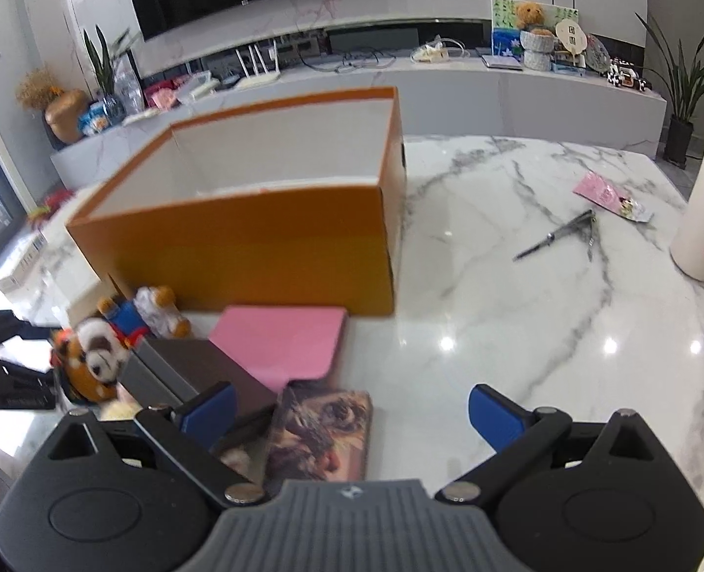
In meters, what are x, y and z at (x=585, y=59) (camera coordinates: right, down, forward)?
(0.974, -0.967, 1.091)

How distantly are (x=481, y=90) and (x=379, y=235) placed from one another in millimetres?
1317

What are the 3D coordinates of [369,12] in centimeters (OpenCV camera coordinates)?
(7.1, -118.6, 126.4)

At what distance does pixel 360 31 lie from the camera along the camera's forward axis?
1379mm

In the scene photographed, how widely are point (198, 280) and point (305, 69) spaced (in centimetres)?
148.6

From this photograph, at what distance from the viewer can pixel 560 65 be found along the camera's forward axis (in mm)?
1110

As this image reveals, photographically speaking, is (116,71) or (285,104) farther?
(116,71)

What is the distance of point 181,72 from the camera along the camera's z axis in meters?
1.578

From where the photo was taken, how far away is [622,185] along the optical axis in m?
0.372

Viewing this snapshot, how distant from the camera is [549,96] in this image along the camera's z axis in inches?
45.22

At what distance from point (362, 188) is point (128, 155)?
81.46 inches

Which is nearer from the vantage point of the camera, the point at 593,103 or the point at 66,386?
the point at 66,386

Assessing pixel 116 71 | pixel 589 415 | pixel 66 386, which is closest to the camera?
pixel 589 415

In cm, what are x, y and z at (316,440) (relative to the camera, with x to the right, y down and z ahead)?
(-2.1, 8.9, 20.0)

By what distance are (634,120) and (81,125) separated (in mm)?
2878

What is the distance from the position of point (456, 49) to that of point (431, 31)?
0.514ft

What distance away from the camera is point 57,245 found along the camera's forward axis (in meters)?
0.502

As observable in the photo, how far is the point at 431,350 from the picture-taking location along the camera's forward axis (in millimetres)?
257

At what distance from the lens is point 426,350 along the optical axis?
0.258 m

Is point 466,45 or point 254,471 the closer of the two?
point 254,471

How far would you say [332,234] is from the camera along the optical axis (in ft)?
0.757

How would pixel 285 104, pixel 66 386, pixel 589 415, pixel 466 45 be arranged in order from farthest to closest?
pixel 466 45 > pixel 285 104 > pixel 66 386 > pixel 589 415

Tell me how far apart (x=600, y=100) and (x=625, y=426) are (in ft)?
5.201
